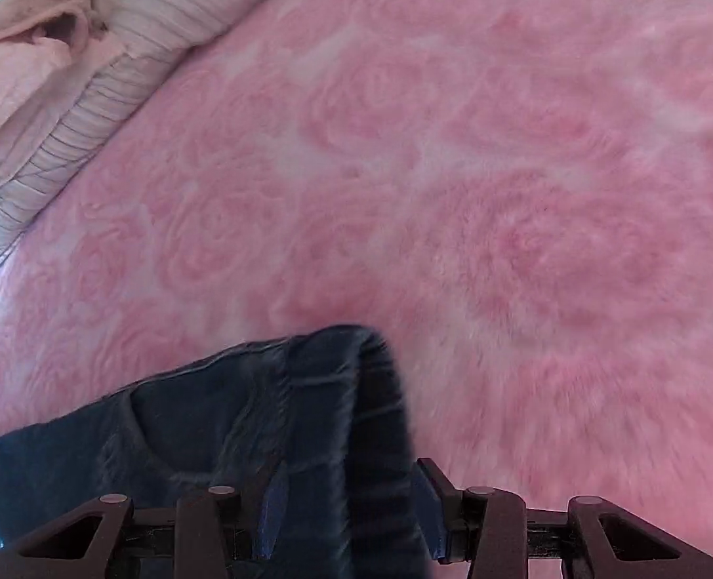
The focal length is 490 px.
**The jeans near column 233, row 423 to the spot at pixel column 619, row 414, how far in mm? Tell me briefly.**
Around 180 millimetres, point to point.

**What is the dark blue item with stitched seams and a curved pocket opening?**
It appears to be a pair of jeans.

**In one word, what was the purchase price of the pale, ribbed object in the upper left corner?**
Unknown

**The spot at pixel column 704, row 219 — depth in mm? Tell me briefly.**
Around 191 millimetres.

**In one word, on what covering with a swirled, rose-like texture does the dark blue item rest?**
Blanket

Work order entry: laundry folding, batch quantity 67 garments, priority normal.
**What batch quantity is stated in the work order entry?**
67 garments

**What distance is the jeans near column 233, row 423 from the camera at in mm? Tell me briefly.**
It's 233 millimetres away.

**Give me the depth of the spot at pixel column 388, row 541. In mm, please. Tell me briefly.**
172 millimetres or so.

